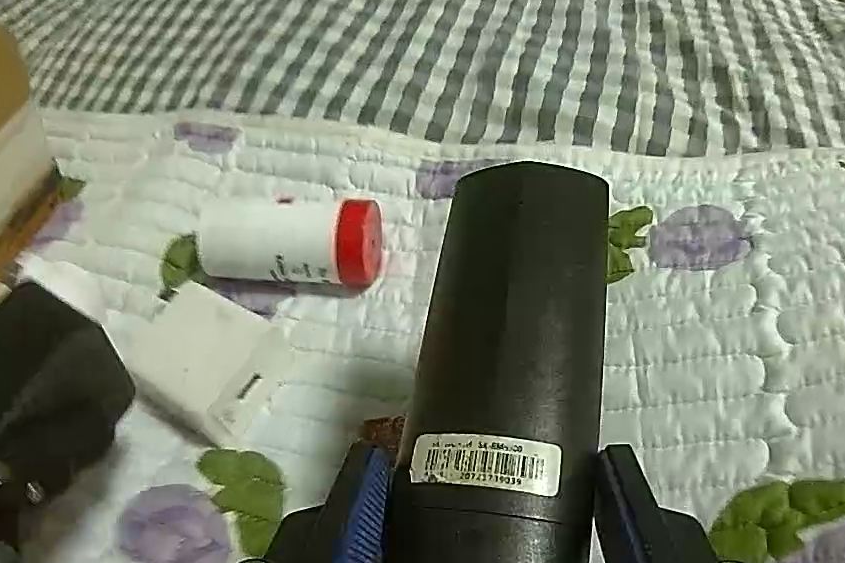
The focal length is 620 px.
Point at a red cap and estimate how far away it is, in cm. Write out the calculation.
Position in the image: (361, 242)
Edges: (358, 199), (358, 286)
Apparent size = 286 − 199 = 87 px
Actual size ≈ 3.5 cm
Depth = focal length × actual size / apparent size = 620 × 3.5 / 87 = 24.9 cm
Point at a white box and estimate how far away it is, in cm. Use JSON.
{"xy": [213, 368], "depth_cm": 20.8}
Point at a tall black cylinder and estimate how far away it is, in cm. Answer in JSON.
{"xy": [503, 428], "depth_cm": 11.3}
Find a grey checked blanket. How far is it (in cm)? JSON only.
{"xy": [493, 48], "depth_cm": 32.3}
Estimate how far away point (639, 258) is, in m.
0.238
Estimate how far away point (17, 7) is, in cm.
41.5
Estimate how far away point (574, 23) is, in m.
0.338
